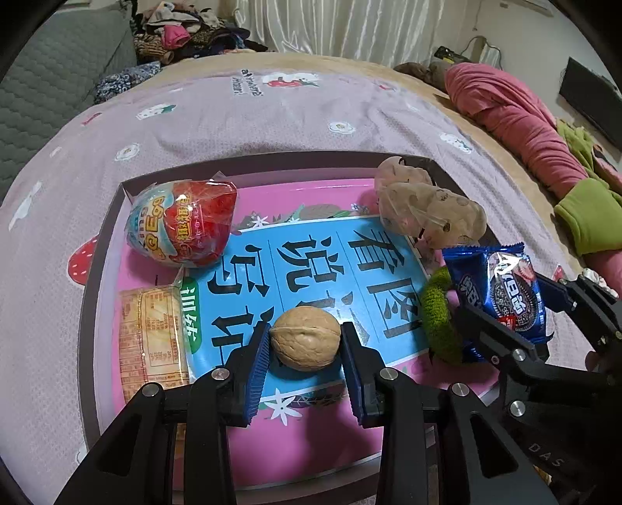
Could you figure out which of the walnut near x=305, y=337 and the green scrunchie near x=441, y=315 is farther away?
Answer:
the green scrunchie
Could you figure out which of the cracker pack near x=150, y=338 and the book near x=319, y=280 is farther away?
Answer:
the book
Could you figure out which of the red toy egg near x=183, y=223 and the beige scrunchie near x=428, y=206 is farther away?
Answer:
the beige scrunchie
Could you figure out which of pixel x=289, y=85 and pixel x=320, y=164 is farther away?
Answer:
pixel x=289, y=85
